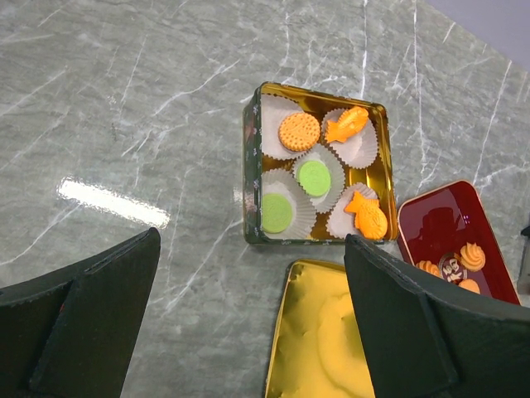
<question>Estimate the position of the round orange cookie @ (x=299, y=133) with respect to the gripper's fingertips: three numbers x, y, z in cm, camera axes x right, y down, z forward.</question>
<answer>(4.7, -9.7, 22.9)</answer>
